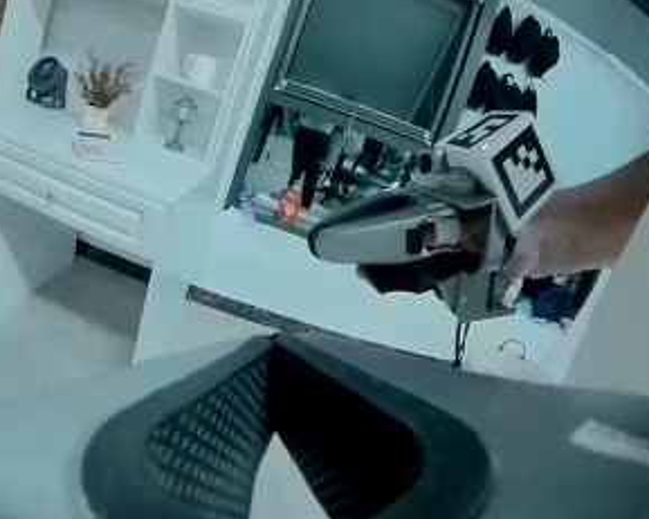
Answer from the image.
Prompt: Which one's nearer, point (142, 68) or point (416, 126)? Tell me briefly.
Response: The nearer one is point (142, 68).

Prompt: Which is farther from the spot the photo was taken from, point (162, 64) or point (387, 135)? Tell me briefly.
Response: It would be point (387, 135).

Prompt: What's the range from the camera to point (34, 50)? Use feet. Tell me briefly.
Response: I'd say 3 feet.

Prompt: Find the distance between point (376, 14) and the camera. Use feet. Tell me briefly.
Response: I'd estimate 5 feet.

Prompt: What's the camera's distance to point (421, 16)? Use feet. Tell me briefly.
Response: Somewhere near 5 feet.

